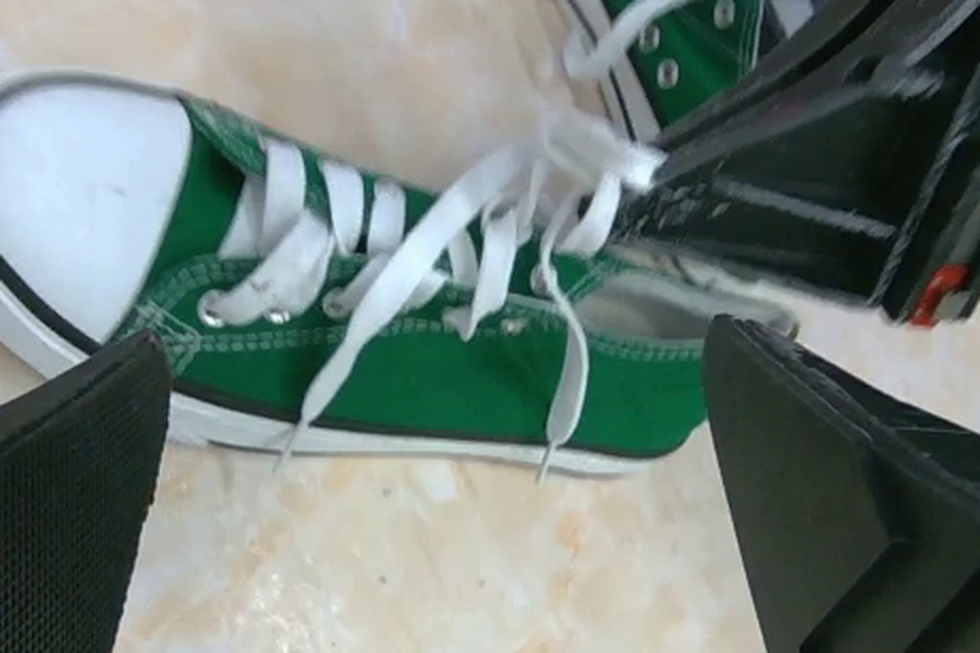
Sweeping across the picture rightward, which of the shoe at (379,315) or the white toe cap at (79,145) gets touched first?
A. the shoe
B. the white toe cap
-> B.
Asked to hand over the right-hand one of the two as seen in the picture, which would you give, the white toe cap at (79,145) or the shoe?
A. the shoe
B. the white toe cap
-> A.
